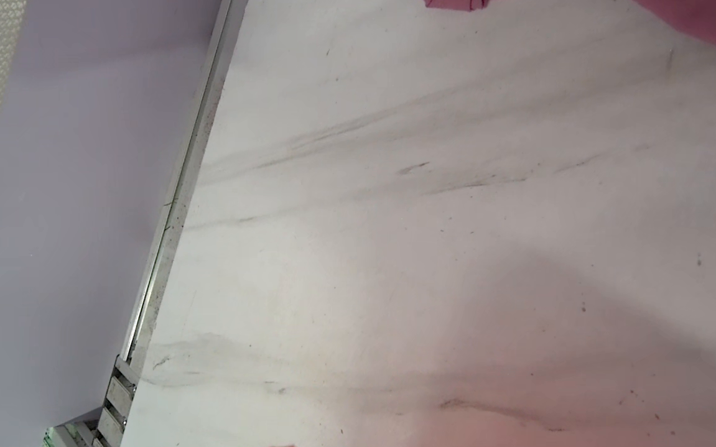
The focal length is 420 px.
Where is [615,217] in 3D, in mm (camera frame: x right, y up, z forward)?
(99, 2, 170)

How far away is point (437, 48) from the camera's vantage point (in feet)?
0.724

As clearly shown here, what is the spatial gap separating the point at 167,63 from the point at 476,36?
26.7 centimetres

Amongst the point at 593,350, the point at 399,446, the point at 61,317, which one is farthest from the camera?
the point at 61,317

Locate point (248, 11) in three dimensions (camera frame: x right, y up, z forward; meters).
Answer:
(-0.078, 0.138, 0.300)

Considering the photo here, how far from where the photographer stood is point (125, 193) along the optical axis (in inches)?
13.82

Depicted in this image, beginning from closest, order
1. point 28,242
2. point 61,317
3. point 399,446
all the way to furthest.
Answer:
1. point 399,446
2. point 28,242
3. point 61,317

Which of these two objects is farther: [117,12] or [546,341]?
[117,12]

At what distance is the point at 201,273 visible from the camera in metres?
0.286

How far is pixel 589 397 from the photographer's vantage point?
0.164 m

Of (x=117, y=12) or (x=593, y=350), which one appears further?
(x=117, y=12)

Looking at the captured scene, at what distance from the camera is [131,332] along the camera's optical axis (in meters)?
0.347

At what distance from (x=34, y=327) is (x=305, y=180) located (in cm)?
26.9

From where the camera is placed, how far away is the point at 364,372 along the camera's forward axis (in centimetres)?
21.3

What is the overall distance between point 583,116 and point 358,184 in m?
0.107

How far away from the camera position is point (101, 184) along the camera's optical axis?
1.098 feet

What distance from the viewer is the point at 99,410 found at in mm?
386

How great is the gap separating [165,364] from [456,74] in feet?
0.865

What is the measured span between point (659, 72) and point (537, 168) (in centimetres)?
5.1

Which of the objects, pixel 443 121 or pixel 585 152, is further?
pixel 443 121

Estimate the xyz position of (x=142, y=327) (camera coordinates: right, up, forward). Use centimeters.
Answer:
(-18.6, -8.5, 34.3)

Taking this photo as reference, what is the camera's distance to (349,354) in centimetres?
21.9

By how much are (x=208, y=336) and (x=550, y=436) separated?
209 mm
